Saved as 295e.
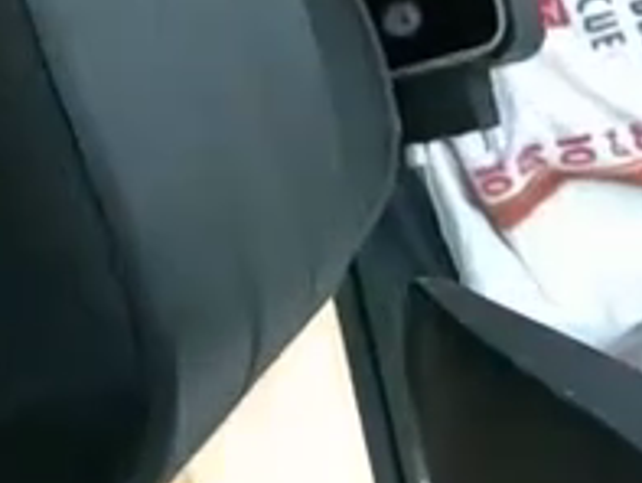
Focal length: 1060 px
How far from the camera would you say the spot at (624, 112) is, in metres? 0.613
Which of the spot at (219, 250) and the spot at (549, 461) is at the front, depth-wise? spot at (549, 461)
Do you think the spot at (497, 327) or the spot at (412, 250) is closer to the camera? spot at (497, 327)
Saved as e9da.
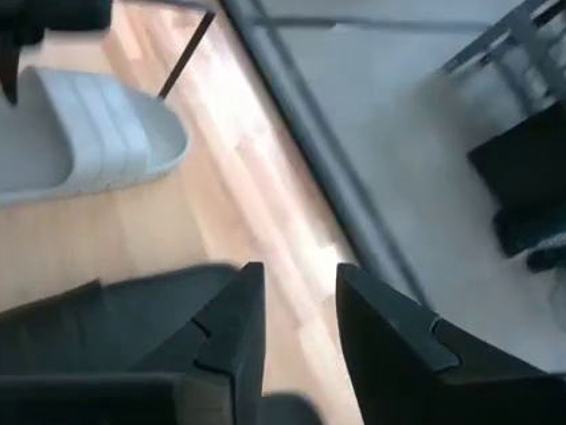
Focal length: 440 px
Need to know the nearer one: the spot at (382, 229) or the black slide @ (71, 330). black slide @ (71, 330)
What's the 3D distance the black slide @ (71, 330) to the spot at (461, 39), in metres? 4.009
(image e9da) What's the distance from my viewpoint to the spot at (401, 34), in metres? 3.144
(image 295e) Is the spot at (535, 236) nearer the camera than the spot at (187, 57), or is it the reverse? spot at (187, 57)
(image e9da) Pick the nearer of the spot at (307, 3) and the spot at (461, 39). spot at (307, 3)
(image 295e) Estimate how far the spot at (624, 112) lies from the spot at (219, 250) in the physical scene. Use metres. 0.530
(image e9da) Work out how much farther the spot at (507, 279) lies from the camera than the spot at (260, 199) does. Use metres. 2.130
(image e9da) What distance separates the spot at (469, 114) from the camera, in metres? 3.212
